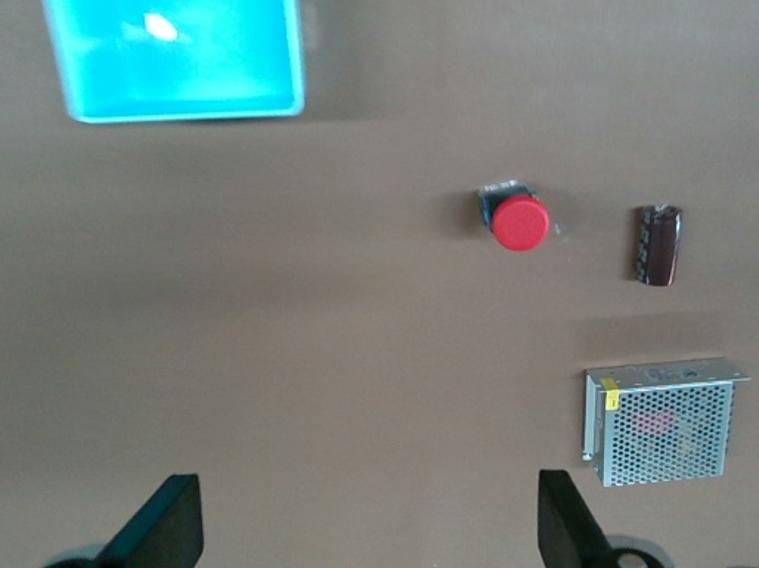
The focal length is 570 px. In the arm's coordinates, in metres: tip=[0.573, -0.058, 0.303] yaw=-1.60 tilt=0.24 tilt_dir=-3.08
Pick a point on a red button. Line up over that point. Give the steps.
Red button: pixel (521, 219)
Where the gripper would land: (385, 220)
Error right in the image: about 0.093 m
Error up in the image: about 0.018 m
Image right, in the arm's axes = (cos(yaw), sin(yaw)) = (cos(-1.60), sin(-1.60)) = (-0.029, -1.000)
Image up, in the arm's axes = (-sin(yaw), cos(yaw)) = (1.000, -0.029)
Move = error right * image right + error up * image up = 0.093 * (-0.029, -1.000) + 0.018 * (1.000, -0.029) = (0.015, -0.094) m
Goal = tip + move = (0.573, -0.058) + (0.015, -0.094) = (0.588, -0.152) m
Distance to move = sqrt(0.015^2 + (-0.094)^2) = 0.095 m
Lined up already (within 0.02 m)? 0.095 >= 0.02, so no
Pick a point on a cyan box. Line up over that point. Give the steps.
Cyan box: pixel (170, 40)
Where the gripper would land: (385, 220)
Error right in the image: about -0.150 m
Error up in the image: about 0.139 m
Image right, in the arm's axes = (cos(yaw), sin(yaw)) = (cos(-1.60), sin(-1.60)) = (-0.029, -1.000)
Image up, in the arm's axes = (-sin(yaw), cos(yaw)) = (1.000, -0.029)
Move = error right * image right + error up * image up = -0.150 * (-0.029, -1.000) + 0.139 * (1.000, -0.029) = (0.143, 0.146) m
Goal = tip + move = (0.573, -0.058) + (0.143, 0.146) = (0.716, 0.088) m
Distance to move = sqrt(0.143^2 + 0.146^2) = 0.204 m
Lined up already (within 0.02 m)? 0.204 >= 0.02, so no
